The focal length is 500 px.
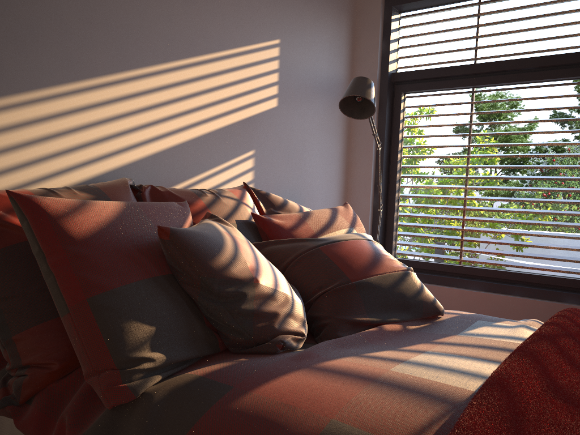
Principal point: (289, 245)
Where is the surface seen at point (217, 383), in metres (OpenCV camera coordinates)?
(-0.18, 0.35, 1.25)

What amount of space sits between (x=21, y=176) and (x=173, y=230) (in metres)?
0.74

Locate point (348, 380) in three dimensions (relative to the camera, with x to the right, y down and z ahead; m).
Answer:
(0.14, 0.33, 1.21)

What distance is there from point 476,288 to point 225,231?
210cm

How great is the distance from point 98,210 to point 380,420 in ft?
3.09

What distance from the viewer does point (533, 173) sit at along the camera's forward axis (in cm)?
311

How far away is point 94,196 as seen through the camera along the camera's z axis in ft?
5.63

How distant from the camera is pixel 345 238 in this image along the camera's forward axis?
81.4 inches

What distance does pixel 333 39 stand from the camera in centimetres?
334

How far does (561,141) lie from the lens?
9.88 ft

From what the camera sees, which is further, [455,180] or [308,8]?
[455,180]

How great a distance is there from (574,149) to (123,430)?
2921 millimetres

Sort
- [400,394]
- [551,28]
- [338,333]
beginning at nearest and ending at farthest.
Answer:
1. [400,394]
2. [338,333]
3. [551,28]

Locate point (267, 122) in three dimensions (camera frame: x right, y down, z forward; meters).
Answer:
(-0.13, -0.70, 2.85)

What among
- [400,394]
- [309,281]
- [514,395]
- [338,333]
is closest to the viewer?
[514,395]

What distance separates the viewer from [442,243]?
3.47 metres

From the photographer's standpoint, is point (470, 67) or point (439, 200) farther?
point (439, 200)

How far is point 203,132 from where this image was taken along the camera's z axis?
246 cm

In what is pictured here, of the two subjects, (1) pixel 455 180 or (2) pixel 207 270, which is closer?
(2) pixel 207 270

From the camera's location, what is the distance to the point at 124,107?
2.09m

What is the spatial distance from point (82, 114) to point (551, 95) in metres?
2.65

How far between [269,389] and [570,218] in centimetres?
256

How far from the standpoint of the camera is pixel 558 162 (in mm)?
3028
